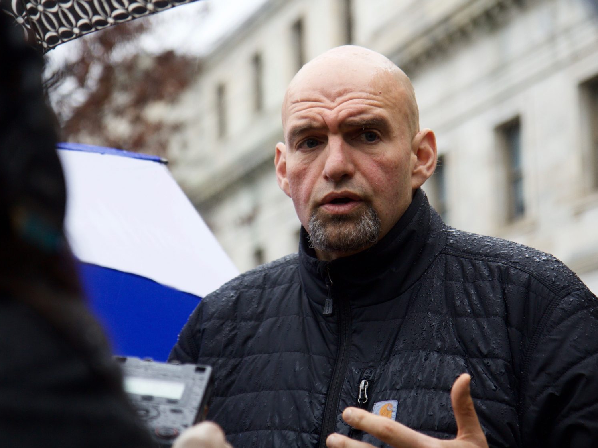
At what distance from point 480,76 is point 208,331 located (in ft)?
63.4

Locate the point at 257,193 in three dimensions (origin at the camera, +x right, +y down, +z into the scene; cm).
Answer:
(-127, -93, 3245)

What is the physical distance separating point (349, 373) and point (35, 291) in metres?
2.07

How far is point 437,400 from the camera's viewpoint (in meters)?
2.92

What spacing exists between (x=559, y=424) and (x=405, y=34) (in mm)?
22440

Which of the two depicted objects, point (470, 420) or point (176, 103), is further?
point (176, 103)

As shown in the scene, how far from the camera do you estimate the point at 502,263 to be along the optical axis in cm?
323

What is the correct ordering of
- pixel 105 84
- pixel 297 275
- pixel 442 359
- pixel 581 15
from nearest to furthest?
pixel 442 359, pixel 297 275, pixel 105 84, pixel 581 15

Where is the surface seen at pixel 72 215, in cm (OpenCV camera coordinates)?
(-85, -3, 398)

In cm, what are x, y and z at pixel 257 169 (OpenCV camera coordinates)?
(-127, -166, 3213)

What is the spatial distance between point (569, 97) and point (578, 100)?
0.68ft

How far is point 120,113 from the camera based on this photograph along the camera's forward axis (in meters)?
17.2

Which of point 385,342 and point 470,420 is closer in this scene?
point 470,420

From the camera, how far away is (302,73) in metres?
3.74

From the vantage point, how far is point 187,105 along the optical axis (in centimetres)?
3760

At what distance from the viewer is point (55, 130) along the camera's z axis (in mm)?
1219

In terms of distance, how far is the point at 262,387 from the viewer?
3235mm

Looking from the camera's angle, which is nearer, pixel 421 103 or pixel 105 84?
pixel 105 84

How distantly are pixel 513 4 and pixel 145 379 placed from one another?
2002 centimetres

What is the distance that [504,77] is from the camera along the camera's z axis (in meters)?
21.3

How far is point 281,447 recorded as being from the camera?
10.0ft

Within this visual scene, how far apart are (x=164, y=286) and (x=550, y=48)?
17.2m

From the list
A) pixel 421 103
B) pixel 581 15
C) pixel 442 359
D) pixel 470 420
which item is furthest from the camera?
pixel 421 103
